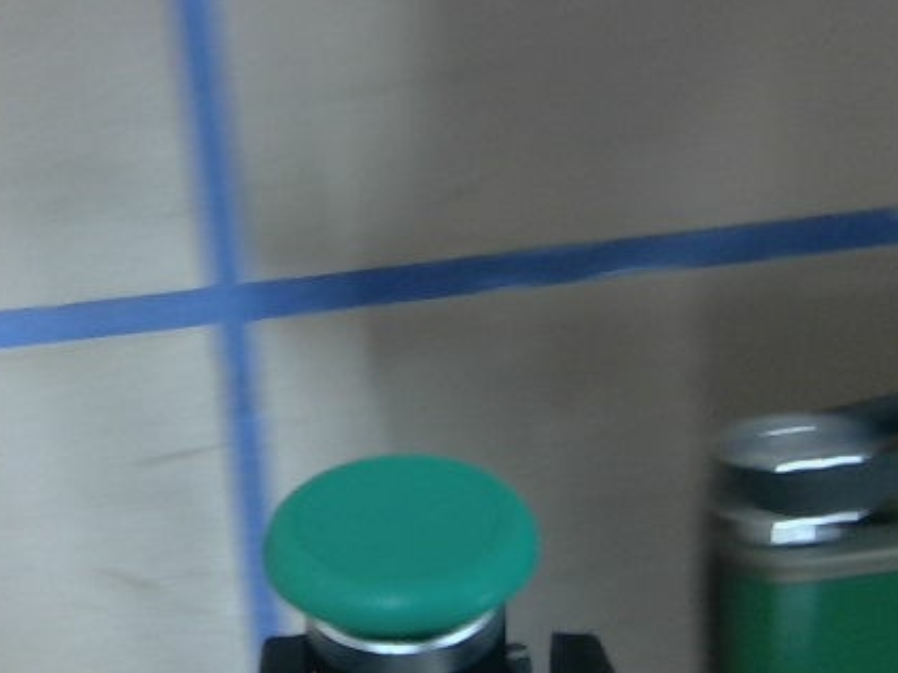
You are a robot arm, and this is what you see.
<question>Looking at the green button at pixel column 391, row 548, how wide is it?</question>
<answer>About 1.5 inches.</answer>
